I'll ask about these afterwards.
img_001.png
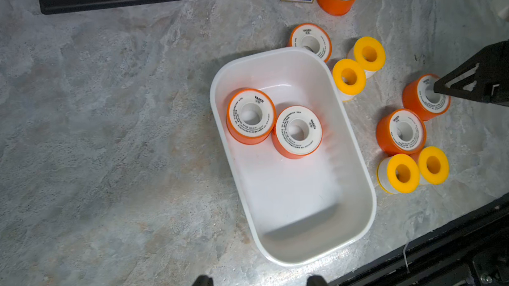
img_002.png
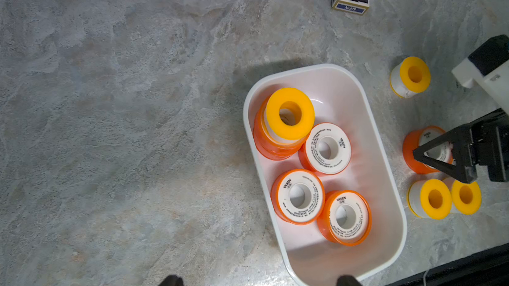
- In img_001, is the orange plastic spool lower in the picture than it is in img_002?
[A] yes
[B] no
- [B] no
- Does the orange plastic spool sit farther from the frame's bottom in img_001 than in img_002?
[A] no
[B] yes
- [B] yes
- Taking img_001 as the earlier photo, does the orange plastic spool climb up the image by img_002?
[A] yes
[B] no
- [B] no
